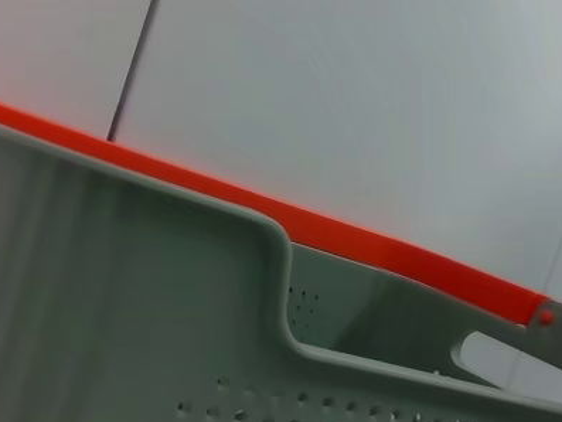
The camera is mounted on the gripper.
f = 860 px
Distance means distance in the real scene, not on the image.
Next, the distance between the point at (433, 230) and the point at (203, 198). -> 16.8 inches
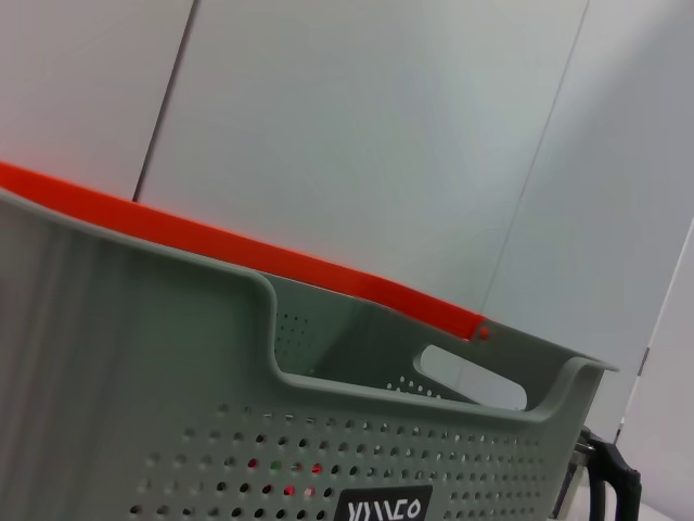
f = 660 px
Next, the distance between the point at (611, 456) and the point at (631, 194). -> 16.6 inches
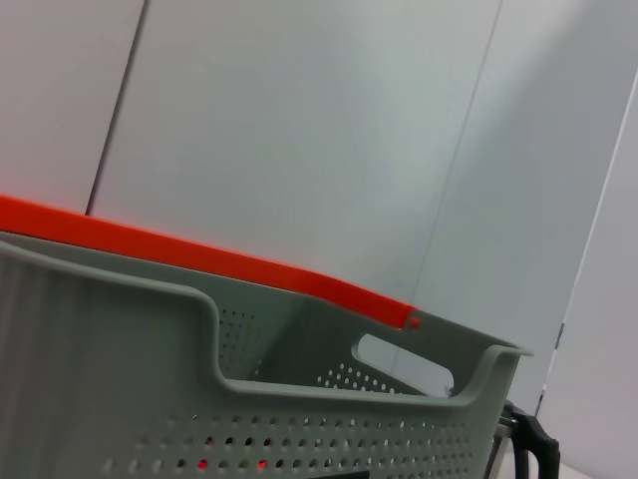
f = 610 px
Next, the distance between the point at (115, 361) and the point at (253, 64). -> 14.5 inches
